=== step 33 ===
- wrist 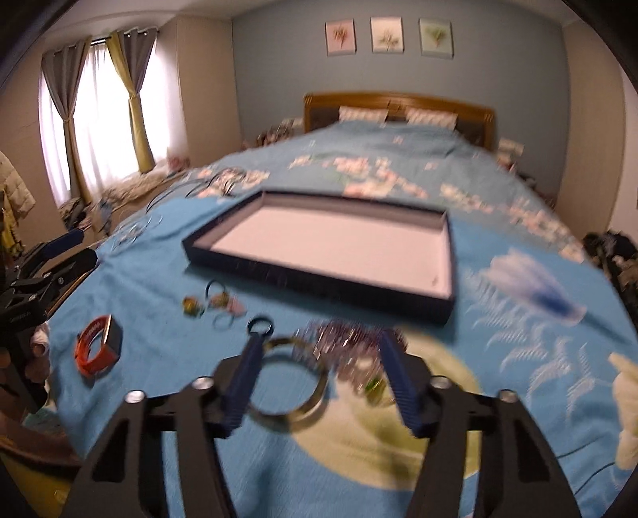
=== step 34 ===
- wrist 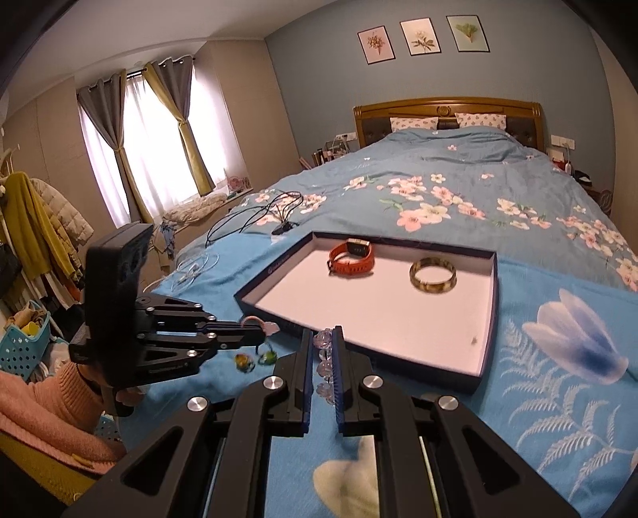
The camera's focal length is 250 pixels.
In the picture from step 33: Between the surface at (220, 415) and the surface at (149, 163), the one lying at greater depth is the surface at (149, 163).
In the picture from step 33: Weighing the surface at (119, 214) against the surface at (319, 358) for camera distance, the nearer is the surface at (319, 358).
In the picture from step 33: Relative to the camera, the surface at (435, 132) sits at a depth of 146 cm.
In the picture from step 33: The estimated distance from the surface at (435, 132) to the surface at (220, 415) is 200 cm.
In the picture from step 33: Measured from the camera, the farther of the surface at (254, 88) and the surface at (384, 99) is the surface at (254, 88).
